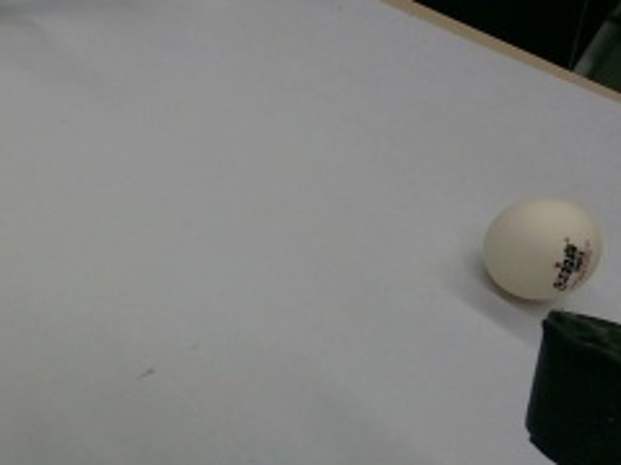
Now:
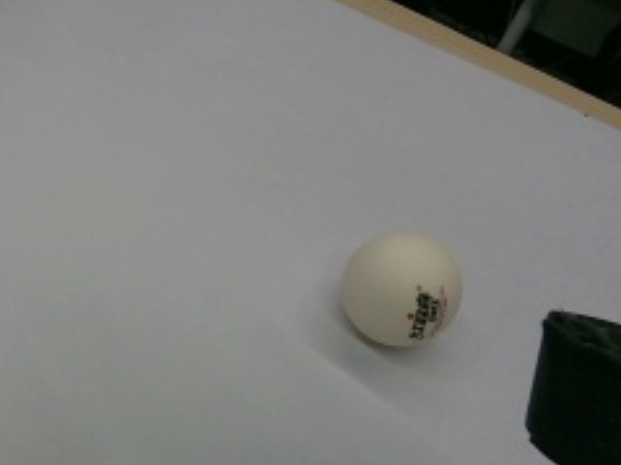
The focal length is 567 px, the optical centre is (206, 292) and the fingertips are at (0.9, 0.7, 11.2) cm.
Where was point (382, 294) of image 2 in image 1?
[528, 247]
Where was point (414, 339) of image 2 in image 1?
[557, 288]
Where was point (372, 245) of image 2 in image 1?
[515, 209]
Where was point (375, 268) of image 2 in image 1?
[520, 227]
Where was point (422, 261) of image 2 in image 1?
[566, 219]
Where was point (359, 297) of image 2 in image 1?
[502, 253]
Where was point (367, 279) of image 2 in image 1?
[512, 236]
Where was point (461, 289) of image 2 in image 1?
[601, 244]
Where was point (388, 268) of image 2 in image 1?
[533, 227]
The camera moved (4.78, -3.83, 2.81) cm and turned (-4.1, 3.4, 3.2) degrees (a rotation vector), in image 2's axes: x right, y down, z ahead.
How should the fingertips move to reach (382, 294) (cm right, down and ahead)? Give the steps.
Same point in image 1: (528, 247)
Lens distortion: small
Without the rotation = (528, 247) rotated by (4.1, -3.4, -3.2) degrees = (484, 191)
Shift in y = 191 − 294 = -103 px
Pixels from centre = 191 − 292 = -101 px
Depth = (focal length × move down − pixels from centre × move ahead) ÷ shift = (567 × (-3.83) − (-101) × 2.81) ÷ (-103) = (-2171.61 − (-283.81)) ÷ (-103) = -1887.8 ÷ (-103) = 18.3 cm
Right of the camera = (x − centre x) × depth ÷ focal length = (382 − 206) × 18.3 ÷ 567 = 5.7 cm
Down from the camera = (y − centre y) × depth ÷ focal length = (294 − 292) × 18.3 ÷ 567 = 0.1 cm
Offset = (right, down, depth) − fingertips = (5.7, 0.1, 18.3) − (0.9, 0.7, 11.2) = (4.8, -0.6, 7.1) cm
Is that point where the fingertips would close? no
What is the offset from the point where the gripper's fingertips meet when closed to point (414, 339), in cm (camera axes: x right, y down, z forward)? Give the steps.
Same point in image 1: (557, 288)
Lens distortion: small
Without the rotation = (557, 288) rotated by (4.1, -3.4, -3.2) degrees = (512, 230)
Shift in y = 230 − 339 = -109 px
Pixels from centre = 230 − 292 = -62 px
Depth = (focal length × move down − pixels from centre × move ahead) ÷ shift = (567 × (-3.83) − (-62) × 2.81) ÷ (-109) = (-2171.61 − (-174.22)) ÷ (-109) = -1997.39 ÷ (-109) = 18.3 cm
Right of the camera = (x − centre x) × depth ÷ focal length = (414 − 206) × 18.3 ÷ 567 = 6.7 cm
Down from the camera = (y − centre y) × depth ÷ focal length = (339 − 292) × 18.3 ÷ 567 = 1.5 cm
Offset = (right, down, depth) − fingertips = (6.7, 1.5, 18.3) − (0.9, 0.7, 11.2) = (5.8, 0.8, 7.1) cm
Is that point where the fingertips would close? no
